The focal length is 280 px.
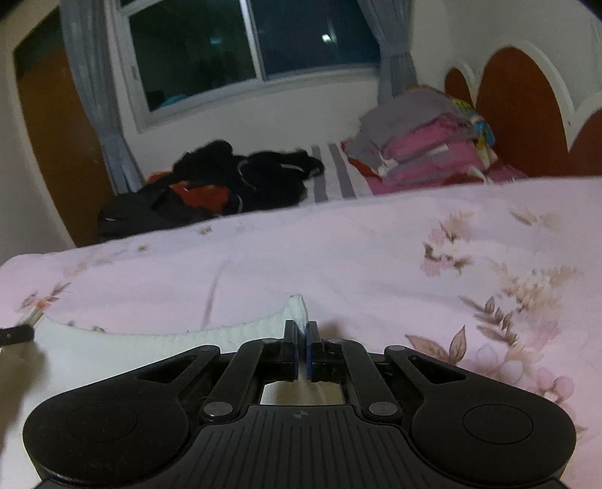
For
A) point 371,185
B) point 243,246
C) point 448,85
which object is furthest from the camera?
point 448,85

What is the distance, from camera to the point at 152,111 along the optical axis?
61.10 inches

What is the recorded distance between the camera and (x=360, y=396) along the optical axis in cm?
6.3

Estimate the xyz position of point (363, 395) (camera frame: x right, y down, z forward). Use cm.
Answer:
(1.5, 3.4, 6.3)

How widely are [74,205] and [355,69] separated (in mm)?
2460

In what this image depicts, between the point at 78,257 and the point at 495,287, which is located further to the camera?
the point at 78,257

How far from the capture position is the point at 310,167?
3.865ft

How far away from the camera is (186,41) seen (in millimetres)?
1301

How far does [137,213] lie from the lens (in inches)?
38.00

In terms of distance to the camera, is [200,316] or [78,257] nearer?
[200,316]

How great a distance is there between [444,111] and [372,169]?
0.437 meters

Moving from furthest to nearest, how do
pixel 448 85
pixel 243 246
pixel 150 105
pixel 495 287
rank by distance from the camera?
pixel 150 105
pixel 448 85
pixel 243 246
pixel 495 287

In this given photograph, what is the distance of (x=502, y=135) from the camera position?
3.073 ft

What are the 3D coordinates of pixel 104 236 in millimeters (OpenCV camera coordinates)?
(-809, -98, 943)

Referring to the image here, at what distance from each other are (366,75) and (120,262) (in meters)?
1.725

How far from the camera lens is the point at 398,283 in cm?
24.3

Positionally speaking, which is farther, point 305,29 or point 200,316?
point 305,29

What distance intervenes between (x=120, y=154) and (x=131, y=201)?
90.7 centimetres

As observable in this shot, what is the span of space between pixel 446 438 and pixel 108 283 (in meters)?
0.402

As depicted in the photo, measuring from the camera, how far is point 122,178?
1.598 meters

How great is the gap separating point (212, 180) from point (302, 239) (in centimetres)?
95.0

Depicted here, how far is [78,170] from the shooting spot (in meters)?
1.653

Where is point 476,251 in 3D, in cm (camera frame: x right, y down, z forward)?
(18.2, -0.9, 25.2)
